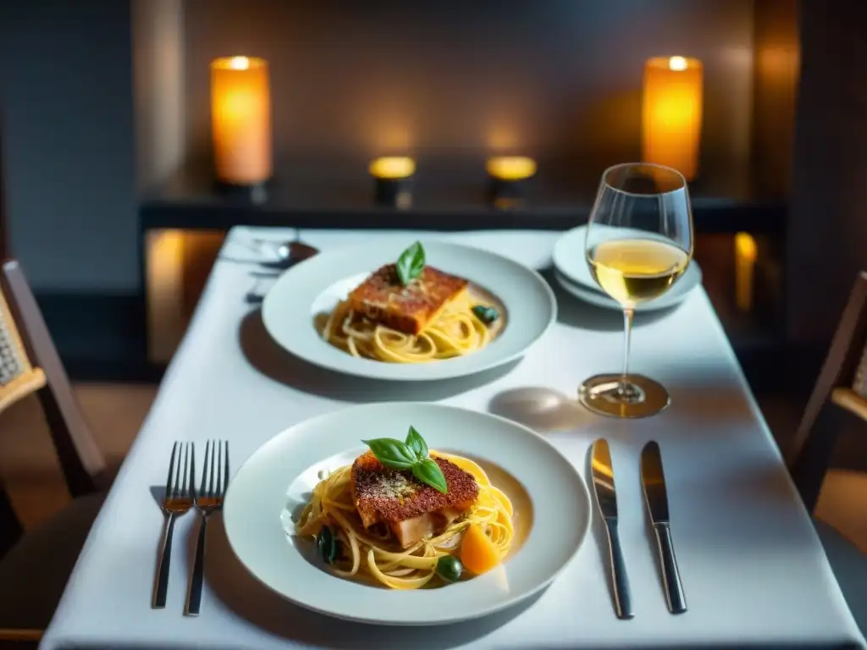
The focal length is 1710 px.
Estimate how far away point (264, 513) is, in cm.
131.1
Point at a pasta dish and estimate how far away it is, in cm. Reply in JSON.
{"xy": [408, 517], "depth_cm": 127.2}
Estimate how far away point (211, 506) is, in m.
1.345
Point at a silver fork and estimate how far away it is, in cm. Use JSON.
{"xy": [207, 509], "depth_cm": 134.4}
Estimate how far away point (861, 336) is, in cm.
163.9
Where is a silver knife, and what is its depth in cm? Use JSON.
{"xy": [611, 525], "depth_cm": 133.0}
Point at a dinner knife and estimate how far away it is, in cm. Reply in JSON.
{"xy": [660, 524], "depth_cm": 133.4}
